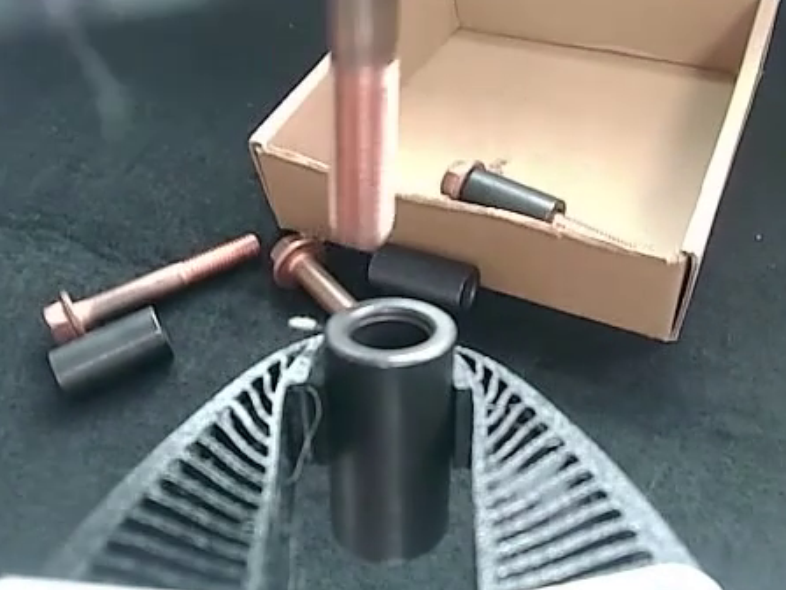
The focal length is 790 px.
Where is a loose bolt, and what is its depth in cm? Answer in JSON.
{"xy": [155, 281], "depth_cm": 29.1}
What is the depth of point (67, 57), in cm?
47.0
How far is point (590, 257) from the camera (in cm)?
25.6
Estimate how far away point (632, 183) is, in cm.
31.3
